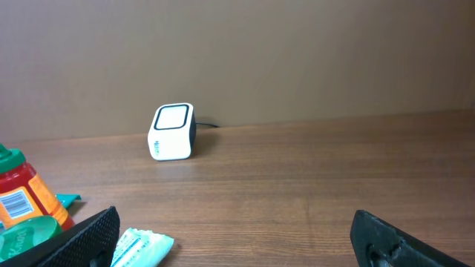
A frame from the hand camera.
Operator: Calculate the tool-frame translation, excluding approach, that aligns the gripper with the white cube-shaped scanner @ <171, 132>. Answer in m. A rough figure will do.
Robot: 0.13m left; 0.14m down
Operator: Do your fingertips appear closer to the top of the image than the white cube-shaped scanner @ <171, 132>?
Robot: no
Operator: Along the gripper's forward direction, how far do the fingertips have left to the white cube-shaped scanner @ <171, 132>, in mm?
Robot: 382mm
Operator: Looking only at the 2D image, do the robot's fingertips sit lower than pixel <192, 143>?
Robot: yes
